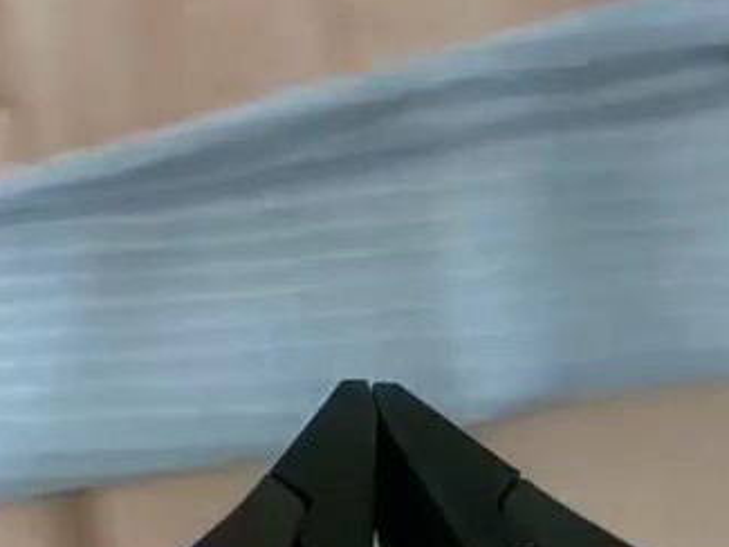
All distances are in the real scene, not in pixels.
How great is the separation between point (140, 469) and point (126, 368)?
2.8 centimetres

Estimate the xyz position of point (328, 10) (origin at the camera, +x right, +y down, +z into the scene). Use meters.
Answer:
(-0.011, -0.075, 0.209)

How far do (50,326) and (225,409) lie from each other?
0.056 meters

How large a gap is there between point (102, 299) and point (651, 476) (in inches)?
5.95

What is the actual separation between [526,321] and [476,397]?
0.90 inches

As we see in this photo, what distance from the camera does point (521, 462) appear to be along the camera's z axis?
0.188 m

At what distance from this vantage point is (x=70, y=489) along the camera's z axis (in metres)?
0.196

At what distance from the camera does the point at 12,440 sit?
19.4 cm

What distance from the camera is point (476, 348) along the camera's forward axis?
0.185 meters

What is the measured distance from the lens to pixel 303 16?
0.210 m

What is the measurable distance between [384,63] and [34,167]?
106 mm

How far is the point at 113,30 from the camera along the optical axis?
21.4 cm

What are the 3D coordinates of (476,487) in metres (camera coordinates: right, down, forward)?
(0.011, 0.021, 0.072)

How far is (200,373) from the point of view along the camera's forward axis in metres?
0.191

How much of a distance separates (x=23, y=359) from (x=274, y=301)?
7.4 centimetres

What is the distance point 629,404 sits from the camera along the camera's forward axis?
187mm

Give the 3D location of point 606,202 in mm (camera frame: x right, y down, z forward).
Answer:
(61, -18, 189)

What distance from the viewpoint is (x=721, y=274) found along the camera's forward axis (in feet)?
0.618
